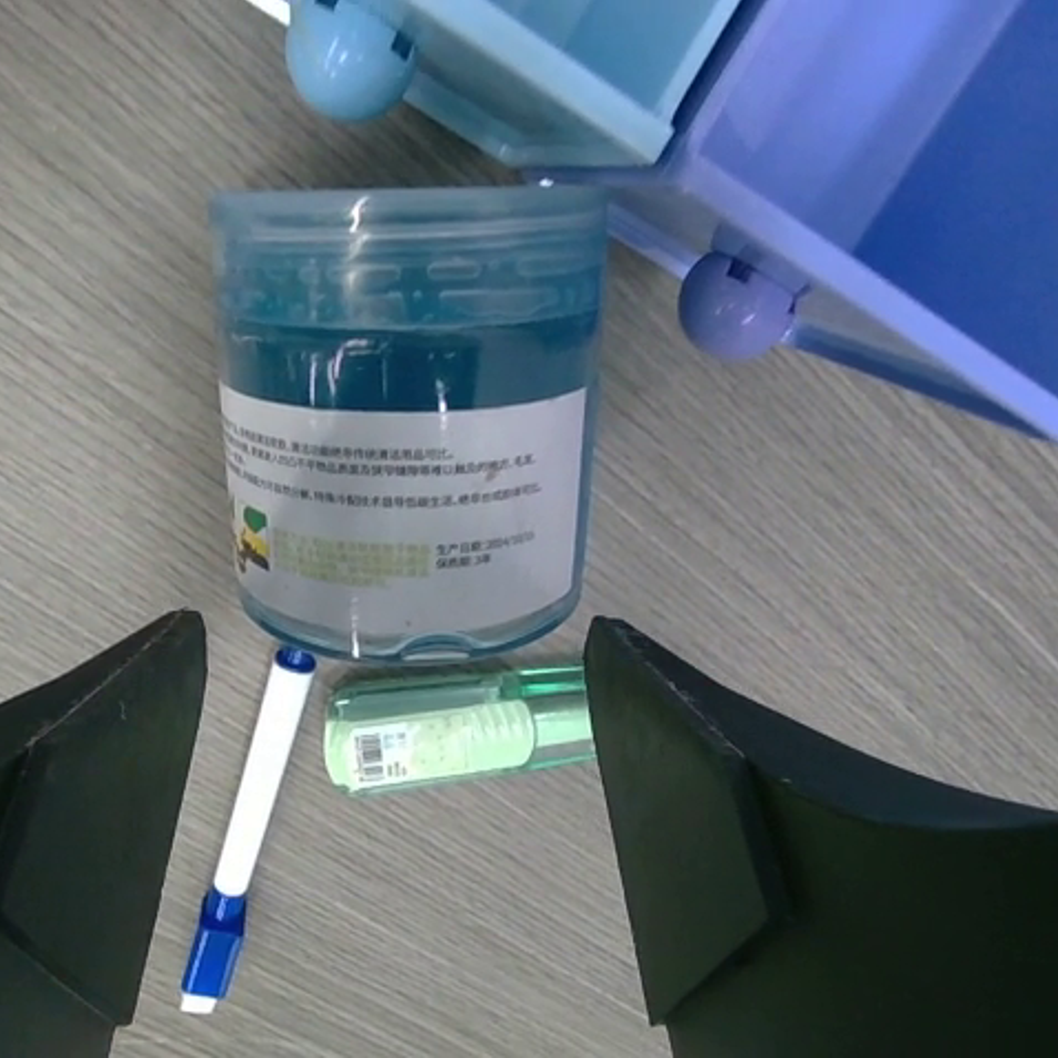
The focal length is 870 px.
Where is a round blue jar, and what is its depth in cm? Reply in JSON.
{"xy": [408, 419], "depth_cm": 11.8}
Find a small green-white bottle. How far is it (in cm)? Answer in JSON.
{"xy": [459, 729], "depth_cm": 20.2}
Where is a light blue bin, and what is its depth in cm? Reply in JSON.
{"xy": [558, 63], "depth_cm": 10.0}
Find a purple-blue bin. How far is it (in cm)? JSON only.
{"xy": [935, 195], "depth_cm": 16.0}
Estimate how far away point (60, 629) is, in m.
0.198
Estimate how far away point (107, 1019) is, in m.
0.103
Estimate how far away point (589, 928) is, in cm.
24.7
